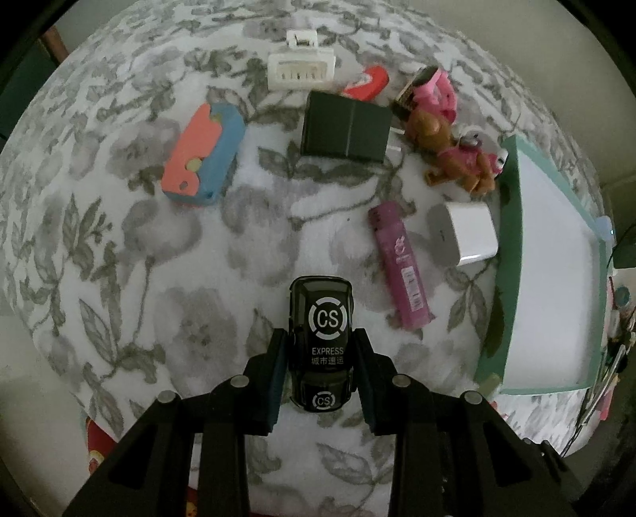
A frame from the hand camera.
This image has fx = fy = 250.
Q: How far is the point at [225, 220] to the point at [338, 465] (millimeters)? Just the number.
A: 184
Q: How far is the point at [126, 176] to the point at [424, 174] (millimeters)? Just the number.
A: 230
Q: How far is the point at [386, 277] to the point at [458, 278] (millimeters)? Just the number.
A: 60
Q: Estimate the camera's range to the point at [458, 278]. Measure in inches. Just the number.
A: 6.2
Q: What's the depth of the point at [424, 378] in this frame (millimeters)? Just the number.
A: 148
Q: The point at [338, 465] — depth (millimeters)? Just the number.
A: 133
